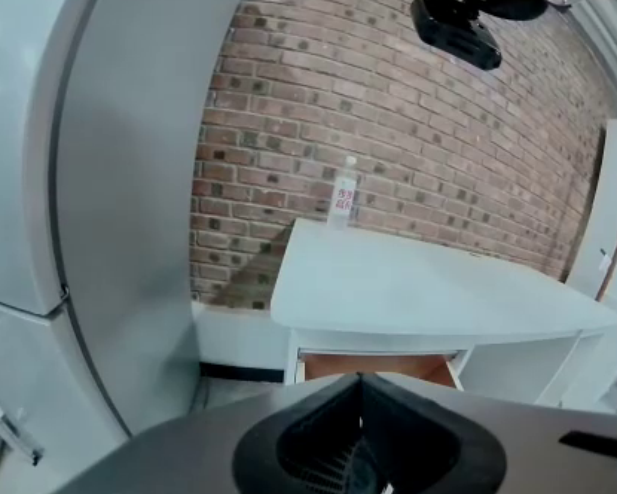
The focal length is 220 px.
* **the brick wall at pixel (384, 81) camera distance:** 0.646 metres
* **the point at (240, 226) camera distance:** 0.768 metres
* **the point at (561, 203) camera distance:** 0.783 metres
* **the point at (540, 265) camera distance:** 0.890 metres
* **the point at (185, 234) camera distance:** 0.675 metres
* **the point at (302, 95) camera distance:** 0.659 metres
